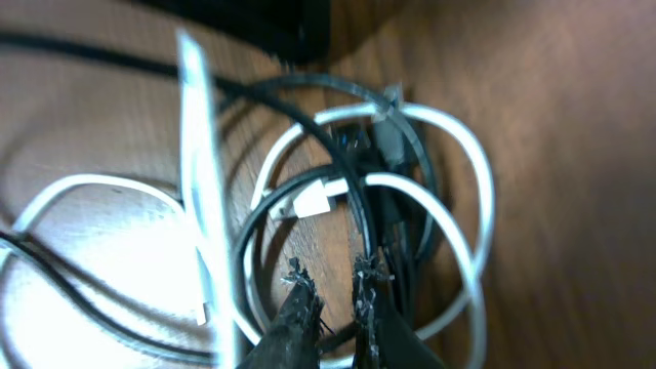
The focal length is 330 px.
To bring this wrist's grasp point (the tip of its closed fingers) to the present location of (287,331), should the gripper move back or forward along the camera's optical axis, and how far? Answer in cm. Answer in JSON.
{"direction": "back", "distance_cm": 2.7}

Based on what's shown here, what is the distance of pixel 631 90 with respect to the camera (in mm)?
131

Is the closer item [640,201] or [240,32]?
[240,32]

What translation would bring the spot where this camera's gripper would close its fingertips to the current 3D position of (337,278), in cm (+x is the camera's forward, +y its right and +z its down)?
(3.4, 0.5, 0.2)

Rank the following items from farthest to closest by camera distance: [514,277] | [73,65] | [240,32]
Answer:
[73,65] > [514,277] > [240,32]

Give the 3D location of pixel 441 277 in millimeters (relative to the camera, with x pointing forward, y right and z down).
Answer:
(127, 44, 36)

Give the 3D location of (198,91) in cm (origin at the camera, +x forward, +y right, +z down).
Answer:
(14.2, -5.4, -3.9)

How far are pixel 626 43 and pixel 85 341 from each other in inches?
9.77

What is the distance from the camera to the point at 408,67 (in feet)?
0.45

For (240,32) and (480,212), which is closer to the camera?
(240,32)

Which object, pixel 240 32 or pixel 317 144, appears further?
pixel 317 144

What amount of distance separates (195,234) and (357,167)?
0.229 feet

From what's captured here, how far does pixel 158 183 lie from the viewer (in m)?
0.14

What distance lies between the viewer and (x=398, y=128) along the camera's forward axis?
133mm

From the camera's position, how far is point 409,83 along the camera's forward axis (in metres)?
0.14

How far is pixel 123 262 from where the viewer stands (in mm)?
134

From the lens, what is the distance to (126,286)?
0.437ft

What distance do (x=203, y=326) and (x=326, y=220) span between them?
6.3 cm

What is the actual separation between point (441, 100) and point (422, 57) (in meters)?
0.02

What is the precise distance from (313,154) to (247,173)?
2.8 cm

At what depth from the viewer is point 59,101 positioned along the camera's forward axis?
14.5cm

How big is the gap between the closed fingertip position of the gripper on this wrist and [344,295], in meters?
0.04

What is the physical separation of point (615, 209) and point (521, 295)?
49mm

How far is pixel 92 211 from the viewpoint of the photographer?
0.14 m

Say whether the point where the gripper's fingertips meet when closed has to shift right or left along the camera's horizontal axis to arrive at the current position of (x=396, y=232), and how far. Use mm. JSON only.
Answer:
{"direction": "right", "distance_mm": 27}

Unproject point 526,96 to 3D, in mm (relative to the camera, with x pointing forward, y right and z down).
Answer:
(133, 81, -35)

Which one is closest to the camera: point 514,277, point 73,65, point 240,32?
point 240,32
